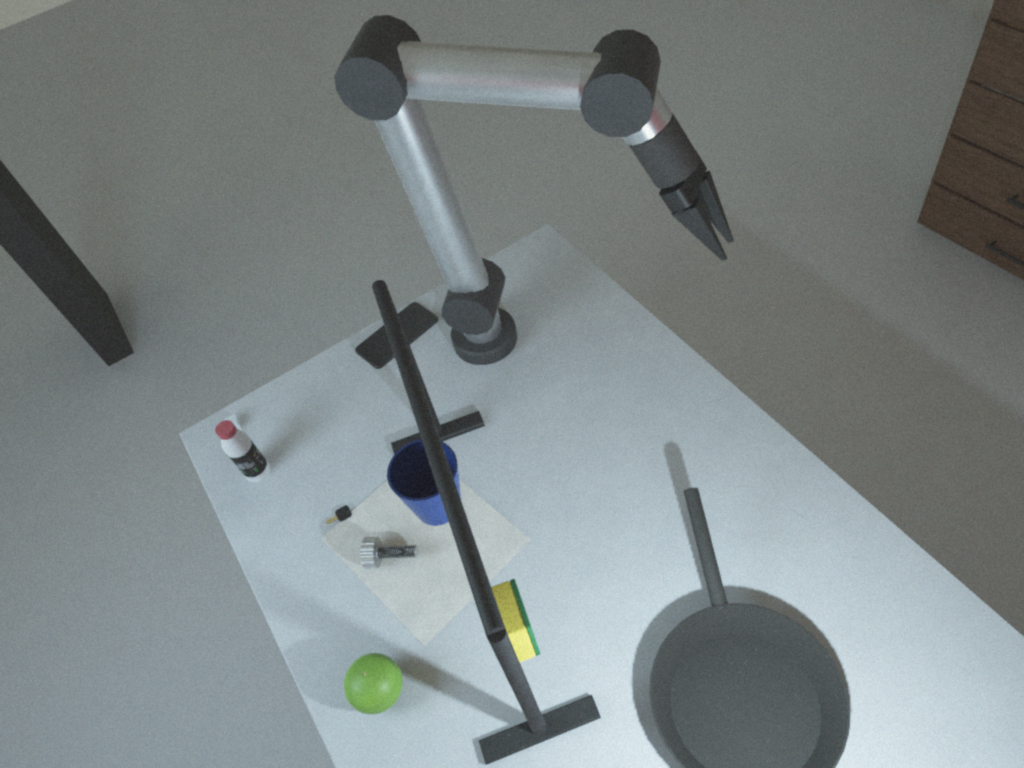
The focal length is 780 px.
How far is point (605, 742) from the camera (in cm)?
100.3
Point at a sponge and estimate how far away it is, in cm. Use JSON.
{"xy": [516, 619], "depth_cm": 79.9}
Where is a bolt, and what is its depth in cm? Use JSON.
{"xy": [378, 552], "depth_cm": 117.7}
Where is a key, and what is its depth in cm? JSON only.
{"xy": [341, 514], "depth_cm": 125.9}
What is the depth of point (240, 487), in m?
1.325
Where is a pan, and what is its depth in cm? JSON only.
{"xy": [745, 683], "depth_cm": 101.8}
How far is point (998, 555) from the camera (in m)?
1.776
